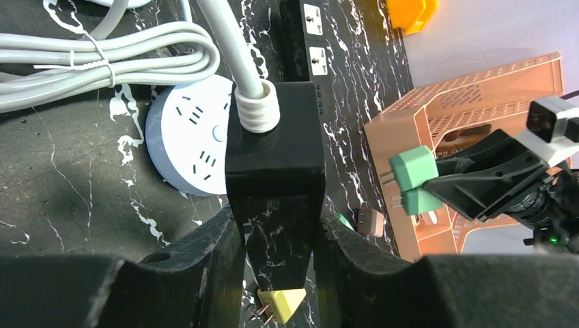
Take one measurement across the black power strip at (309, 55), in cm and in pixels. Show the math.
True span ≈ 5.3 cm
Opposite edges: (284, 58), (325, 54)
Apparent span = √((325 − 284)² + (58 − 54)²) = 41 px
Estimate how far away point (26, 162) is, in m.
0.186
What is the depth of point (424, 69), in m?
0.753
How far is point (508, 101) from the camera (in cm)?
63.8
